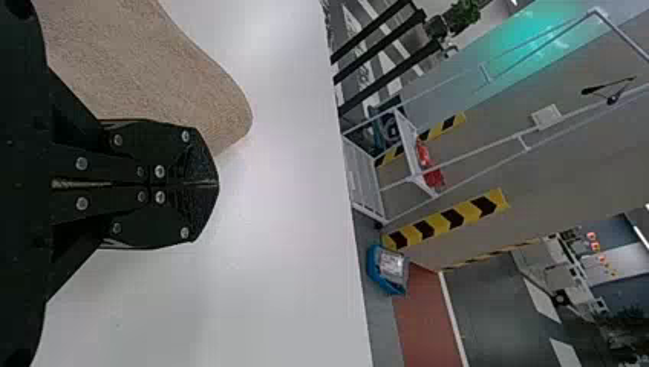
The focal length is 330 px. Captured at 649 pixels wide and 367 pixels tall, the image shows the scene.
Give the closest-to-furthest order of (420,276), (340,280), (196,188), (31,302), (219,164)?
(31,302), (196,188), (219,164), (340,280), (420,276)

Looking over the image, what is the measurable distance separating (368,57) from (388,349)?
1.853 m

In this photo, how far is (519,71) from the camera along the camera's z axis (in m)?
2.017

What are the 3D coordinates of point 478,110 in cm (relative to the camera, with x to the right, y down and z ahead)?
(94.9, -45.5, 211.0)

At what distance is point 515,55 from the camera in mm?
2104

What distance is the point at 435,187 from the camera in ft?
6.452

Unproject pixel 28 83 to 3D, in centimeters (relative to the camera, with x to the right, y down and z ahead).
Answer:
(-9.5, -3.1, 10.5)

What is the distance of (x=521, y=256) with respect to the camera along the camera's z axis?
19.665 feet

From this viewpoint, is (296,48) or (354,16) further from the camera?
(354,16)

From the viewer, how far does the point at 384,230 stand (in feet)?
7.310

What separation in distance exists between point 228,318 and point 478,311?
11.541 feet

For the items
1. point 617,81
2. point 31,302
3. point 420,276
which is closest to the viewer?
point 31,302

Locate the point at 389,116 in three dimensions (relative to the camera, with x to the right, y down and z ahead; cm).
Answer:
(47.1, -51.2, 260.8)

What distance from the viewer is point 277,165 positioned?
366mm

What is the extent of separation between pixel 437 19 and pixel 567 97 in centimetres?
794.2

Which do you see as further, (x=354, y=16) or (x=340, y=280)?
(x=354, y=16)

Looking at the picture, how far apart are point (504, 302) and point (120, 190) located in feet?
15.614

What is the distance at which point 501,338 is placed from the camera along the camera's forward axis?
11.106 ft

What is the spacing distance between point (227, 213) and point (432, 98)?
2355 millimetres

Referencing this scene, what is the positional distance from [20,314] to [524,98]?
7.449 ft

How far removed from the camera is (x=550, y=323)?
221.76 inches

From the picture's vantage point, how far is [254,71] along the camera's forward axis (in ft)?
1.352

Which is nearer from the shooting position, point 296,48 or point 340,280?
point 340,280
